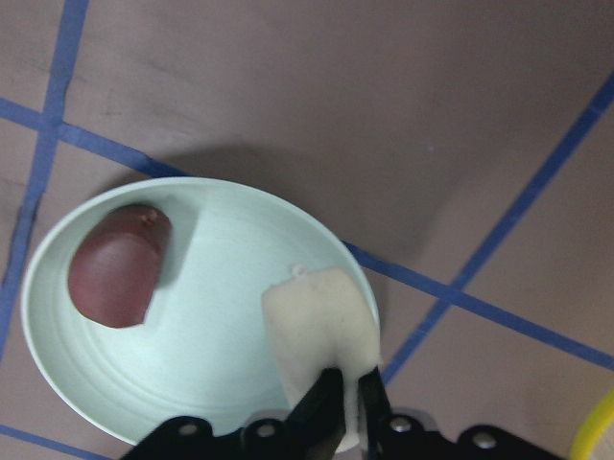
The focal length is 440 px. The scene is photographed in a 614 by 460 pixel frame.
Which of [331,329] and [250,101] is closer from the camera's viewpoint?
[331,329]

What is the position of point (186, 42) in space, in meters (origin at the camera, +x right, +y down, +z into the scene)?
(-0.057, -0.088, 0.206)

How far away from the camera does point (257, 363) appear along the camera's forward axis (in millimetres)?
287

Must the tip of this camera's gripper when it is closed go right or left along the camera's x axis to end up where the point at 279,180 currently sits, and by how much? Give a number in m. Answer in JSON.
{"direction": "left", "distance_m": 0.028}

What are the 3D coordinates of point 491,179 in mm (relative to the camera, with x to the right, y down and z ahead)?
(96, -28, 235)

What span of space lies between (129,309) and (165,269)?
3.6 centimetres

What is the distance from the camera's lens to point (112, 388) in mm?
289

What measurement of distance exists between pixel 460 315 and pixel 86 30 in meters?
0.253

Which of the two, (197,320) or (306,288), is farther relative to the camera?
(197,320)

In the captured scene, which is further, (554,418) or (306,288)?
(554,418)

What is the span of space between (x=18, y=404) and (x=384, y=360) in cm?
25.7

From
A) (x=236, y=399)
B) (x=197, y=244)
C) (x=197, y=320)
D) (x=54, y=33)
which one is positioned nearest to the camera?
(x=54, y=33)

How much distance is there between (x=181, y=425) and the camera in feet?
0.353

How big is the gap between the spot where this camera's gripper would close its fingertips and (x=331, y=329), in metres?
0.023

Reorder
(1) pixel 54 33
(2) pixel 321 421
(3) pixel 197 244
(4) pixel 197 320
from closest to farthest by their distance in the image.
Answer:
(2) pixel 321 421 < (1) pixel 54 33 < (3) pixel 197 244 < (4) pixel 197 320

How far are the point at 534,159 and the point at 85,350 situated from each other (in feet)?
0.927

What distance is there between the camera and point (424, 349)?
0.287m

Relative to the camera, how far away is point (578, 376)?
0.296m

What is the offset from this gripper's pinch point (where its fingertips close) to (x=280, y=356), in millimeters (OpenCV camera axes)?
(-23, -11, 5)

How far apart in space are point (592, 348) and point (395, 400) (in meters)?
0.131

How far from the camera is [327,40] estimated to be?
0.205 meters

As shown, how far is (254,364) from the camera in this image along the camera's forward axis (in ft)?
0.942

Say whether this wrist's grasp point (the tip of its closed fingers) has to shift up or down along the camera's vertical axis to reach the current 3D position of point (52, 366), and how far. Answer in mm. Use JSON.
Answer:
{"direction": "down", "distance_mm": 23}

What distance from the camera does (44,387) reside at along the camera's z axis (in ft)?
0.997

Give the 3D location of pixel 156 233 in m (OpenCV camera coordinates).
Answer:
(-0.076, 0.001, 0.222)

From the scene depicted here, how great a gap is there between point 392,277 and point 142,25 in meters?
0.184

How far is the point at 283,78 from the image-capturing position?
0.698 ft
